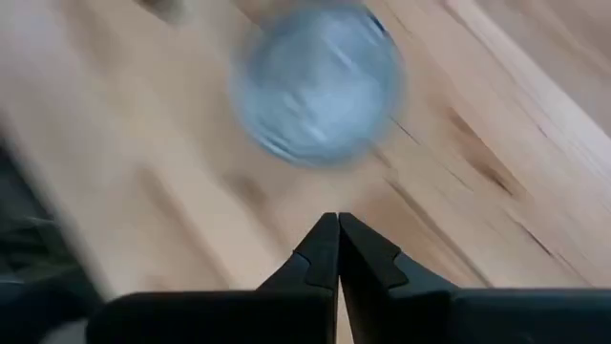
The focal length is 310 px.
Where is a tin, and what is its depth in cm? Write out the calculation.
Location: (320, 86)
Endpoints: (258, 142), (378, 22)
Span in pixels = √((378 - 258)² + (142 - 22)²) = 170 px
Actual span ≈ 10.1 cm
Distance = focal length × actual span / span in pixels = 310 × 10.1 / 170 = 18.4 cm
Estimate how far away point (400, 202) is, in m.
0.177
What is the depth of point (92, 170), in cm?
23.7
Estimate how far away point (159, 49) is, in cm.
21.8
